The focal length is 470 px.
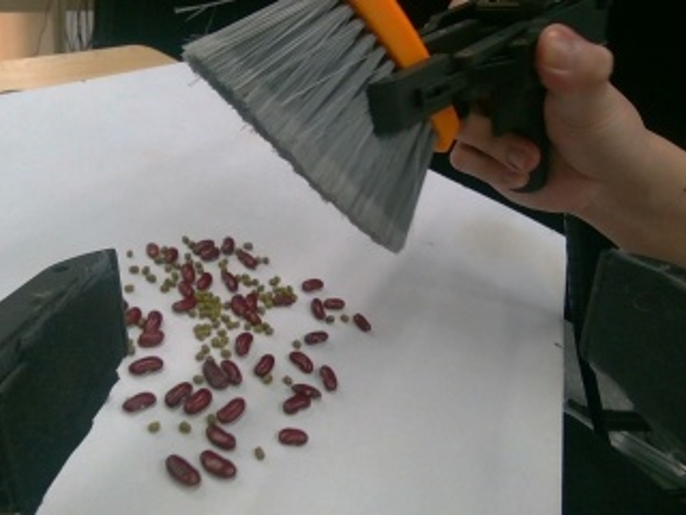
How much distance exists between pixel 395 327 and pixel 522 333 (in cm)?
11.0

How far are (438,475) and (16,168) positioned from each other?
33.5 centimetres

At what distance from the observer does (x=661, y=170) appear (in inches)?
10.70

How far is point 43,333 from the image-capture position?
0.06 meters

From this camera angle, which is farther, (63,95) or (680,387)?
(63,95)

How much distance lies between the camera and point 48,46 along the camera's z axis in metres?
1.47

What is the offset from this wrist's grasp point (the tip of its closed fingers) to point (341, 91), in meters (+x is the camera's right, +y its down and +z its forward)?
(-0.001, -0.071, 0.081)

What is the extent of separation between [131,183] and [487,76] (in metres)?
0.26

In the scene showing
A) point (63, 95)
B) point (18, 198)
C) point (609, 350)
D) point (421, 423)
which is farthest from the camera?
point (63, 95)

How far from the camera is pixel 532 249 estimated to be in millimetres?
487

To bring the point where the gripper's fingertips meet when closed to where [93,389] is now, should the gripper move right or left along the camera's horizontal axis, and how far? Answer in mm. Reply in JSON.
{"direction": "left", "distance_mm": 41}

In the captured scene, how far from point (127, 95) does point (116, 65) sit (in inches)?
4.73

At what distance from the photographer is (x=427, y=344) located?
316 mm

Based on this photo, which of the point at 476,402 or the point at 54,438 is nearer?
the point at 54,438

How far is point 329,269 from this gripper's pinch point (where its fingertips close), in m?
0.23

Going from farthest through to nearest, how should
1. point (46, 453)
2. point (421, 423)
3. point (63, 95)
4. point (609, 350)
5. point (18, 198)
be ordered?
point (63, 95), point (18, 198), point (421, 423), point (609, 350), point (46, 453)

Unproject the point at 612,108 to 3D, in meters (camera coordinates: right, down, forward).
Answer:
(0.134, -0.075, 0.244)

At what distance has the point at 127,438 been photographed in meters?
0.20

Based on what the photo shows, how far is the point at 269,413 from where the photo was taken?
0.764 ft

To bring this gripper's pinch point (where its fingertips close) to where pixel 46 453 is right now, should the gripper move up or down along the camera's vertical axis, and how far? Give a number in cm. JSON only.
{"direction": "down", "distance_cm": 2.6}

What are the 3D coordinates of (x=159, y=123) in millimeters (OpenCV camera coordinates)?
(-175, -128, 431)

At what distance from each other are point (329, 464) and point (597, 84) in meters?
0.21

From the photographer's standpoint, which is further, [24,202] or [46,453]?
[24,202]

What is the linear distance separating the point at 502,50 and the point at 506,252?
0.28m

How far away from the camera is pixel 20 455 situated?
0.185 ft

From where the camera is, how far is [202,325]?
0.26 meters

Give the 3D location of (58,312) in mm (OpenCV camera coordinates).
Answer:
(-41, 8, 64)
